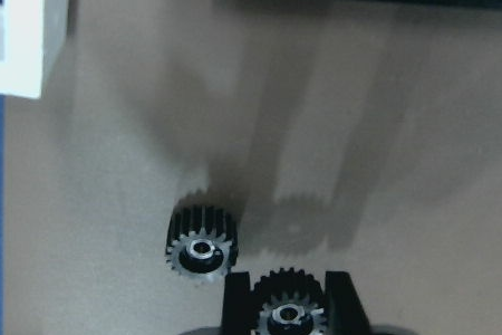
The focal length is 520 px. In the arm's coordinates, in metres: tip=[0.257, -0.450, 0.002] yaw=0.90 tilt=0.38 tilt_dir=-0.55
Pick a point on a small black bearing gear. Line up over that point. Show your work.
Small black bearing gear: pixel (288, 313)
Where the gripper would land: (287, 303)
Error right in the image ~ -0.001 m
Error up in the image ~ 0.006 m
Image right, in the arm's axes = (cos(yaw), sin(yaw)) = (cos(0.90), sin(0.90)) = (0.622, 0.783)
Image up, in the arm's axes = (-sin(yaw), cos(yaw)) = (-0.783, 0.622)
Move = error right * image right + error up * image up = -0.001 * (0.622, 0.783) + 0.006 * (-0.783, 0.622) = (-0.005, 0.003) m
New position = tip + move = (0.257, -0.450) + (-0.005, 0.003) = (0.252, -0.447) m
Length of the move = sqrt((-0.005)**2 + 0.003**2) = 0.006 m
Already lined up (within 0.02 m)? 0.006 < 0.02, so yes
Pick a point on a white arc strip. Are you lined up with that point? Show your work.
White arc strip: pixel (32, 16)
Where the gripper would land: (287, 303)
Error right in the image ~ -0.051 m
Error up in the image ~ 0.099 m
Image right, in the arm's axes = (cos(yaw), sin(yaw)) = (cos(0.90), sin(0.90)) = (0.622, 0.783)
Image up, in the arm's axes = (-sin(yaw), cos(yaw)) = (-0.783, 0.622)
Move = error right * image right + error up * image up = -0.051 * (0.622, 0.783) + 0.099 * (-0.783, 0.622) = (-0.109, 0.022) m
New position = tip + move = (0.257, -0.450) + (-0.109, 0.022) = (0.148, -0.428) m
Length of the move = sqrt((-0.109)**2 + 0.022**2) = 0.111 m
Lined up (within 0.02 m)? 0.111 >= 0.02, so no
